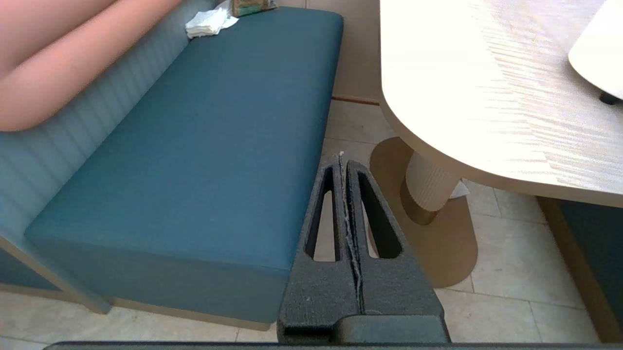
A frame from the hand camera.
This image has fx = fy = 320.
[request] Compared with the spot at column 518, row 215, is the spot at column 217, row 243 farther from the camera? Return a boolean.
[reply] false
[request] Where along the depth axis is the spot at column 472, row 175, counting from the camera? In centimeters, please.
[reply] 32.9 centimeters
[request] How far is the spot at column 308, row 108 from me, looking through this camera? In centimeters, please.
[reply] 82.8 centimeters
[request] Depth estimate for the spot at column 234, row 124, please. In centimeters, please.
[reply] 76.5 centimeters
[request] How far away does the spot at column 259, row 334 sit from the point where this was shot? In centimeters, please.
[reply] 87.6 centimeters
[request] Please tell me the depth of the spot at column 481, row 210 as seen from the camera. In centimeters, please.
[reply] 124.6 centimeters
